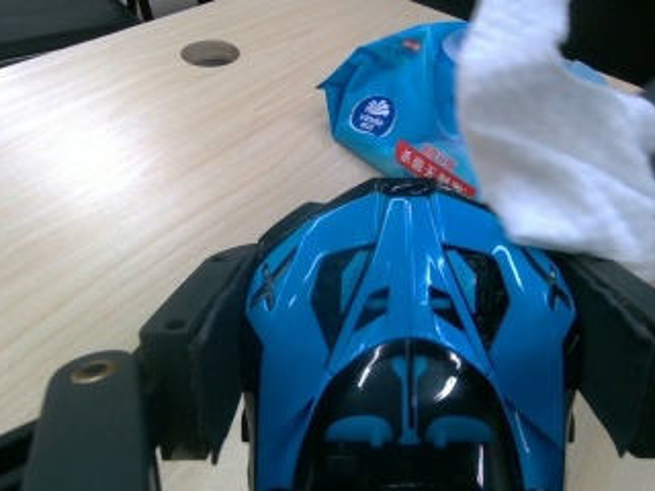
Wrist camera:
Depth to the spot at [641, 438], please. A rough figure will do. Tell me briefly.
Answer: 65 mm from the camera.
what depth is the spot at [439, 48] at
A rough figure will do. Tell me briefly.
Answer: 259 mm from the camera.
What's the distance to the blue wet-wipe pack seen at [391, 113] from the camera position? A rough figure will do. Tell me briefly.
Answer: I'd estimate 281 mm.
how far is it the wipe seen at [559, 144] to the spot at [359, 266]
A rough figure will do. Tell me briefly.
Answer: Close to 42 mm.
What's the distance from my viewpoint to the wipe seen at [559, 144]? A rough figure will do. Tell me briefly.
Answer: That's 76 mm.
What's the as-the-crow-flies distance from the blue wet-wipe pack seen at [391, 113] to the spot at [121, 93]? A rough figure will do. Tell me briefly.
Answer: About 209 mm, straight-line.
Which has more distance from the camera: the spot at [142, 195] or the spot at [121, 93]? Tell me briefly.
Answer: The spot at [121, 93] is deeper.
